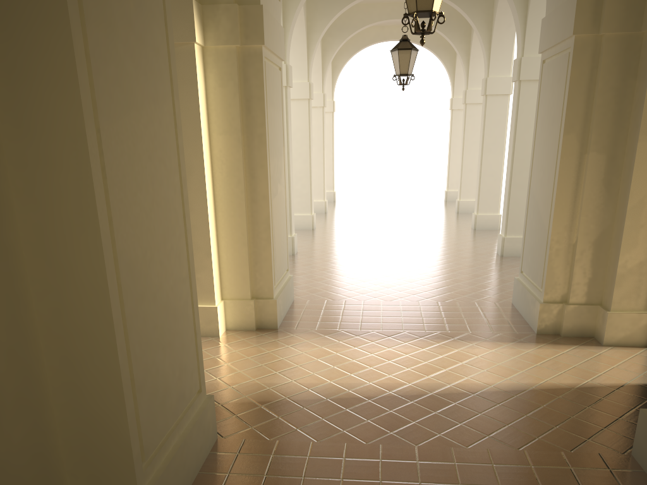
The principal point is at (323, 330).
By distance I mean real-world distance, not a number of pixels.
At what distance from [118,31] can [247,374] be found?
3.87 metres

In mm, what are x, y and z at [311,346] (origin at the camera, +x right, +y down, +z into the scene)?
(-149, 200, 7066)

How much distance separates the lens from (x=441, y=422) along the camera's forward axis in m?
5.13

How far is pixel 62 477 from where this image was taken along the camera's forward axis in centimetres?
339

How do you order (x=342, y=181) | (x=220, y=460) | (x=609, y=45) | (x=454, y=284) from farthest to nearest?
(x=342, y=181) > (x=454, y=284) > (x=609, y=45) > (x=220, y=460)

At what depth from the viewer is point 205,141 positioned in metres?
6.76

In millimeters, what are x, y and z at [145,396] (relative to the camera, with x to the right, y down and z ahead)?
(-1124, 413, 3484)

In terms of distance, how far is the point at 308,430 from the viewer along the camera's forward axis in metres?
5.02

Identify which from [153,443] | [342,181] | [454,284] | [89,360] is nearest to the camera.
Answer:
[89,360]

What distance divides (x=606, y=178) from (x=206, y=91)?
4945 mm

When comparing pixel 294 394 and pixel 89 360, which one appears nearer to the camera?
pixel 89 360

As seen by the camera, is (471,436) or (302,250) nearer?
(471,436)

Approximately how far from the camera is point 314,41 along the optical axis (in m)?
14.7

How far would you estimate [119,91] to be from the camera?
3071mm

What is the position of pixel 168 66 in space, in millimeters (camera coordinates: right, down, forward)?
(-1053, -1794, 3756)

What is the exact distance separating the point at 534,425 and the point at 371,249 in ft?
28.4

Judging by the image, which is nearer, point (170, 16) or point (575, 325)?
point (170, 16)

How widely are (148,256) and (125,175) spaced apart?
54cm

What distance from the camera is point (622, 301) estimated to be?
6790 mm

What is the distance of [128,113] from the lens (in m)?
3.18

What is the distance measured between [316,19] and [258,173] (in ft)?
31.8

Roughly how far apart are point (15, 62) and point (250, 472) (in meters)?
3.11

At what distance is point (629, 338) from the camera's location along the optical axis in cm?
688
